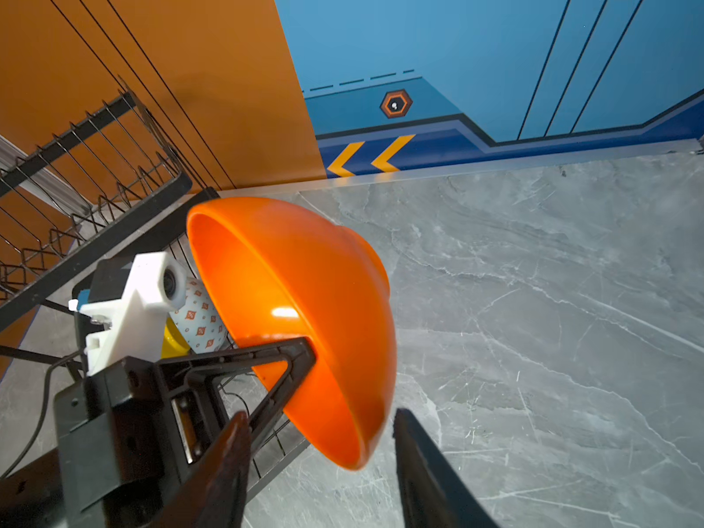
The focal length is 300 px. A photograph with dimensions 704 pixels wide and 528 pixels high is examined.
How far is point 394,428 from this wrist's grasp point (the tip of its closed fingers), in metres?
0.02

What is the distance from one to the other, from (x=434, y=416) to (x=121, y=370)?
33.5 centimetres

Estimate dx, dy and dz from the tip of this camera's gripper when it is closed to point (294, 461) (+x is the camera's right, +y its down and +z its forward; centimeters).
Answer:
(-6.1, 17.6, 26.6)

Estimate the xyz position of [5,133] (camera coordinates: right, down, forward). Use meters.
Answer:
(-0.659, -0.234, 0.491)

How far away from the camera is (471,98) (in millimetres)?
444

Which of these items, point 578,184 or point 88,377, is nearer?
point 88,377

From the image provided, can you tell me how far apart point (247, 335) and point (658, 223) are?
20.81 inches

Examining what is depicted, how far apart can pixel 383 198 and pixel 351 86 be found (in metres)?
0.17

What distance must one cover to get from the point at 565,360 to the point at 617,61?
1.161 ft

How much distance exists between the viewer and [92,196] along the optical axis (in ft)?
2.10

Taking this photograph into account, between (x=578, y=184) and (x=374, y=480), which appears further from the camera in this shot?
(x=578, y=184)

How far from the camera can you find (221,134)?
0.50 m

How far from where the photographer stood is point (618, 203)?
0.45m

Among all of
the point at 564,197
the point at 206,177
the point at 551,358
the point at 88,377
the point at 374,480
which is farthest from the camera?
the point at 206,177

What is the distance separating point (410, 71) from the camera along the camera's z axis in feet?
1.34

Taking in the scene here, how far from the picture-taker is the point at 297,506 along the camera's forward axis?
342 millimetres

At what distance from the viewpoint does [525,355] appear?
379mm

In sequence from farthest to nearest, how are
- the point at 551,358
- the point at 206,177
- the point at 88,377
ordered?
1. the point at 206,177
2. the point at 551,358
3. the point at 88,377

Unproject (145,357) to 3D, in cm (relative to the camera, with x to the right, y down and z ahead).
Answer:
(-13.0, 5.5, 17.5)

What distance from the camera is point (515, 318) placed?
399 mm

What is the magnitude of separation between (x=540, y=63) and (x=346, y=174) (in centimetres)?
31.6

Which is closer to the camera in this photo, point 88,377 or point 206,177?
point 88,377

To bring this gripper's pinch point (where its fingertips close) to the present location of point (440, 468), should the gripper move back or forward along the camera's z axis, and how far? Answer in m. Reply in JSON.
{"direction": "back", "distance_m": 0.023}

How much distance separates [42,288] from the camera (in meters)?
0.22

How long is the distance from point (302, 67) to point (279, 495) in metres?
0.51

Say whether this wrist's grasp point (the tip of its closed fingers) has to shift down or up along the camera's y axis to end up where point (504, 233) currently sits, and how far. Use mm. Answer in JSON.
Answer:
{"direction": "up", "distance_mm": 90}

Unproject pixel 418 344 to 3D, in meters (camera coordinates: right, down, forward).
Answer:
(0.083, 0.097, 0.401)
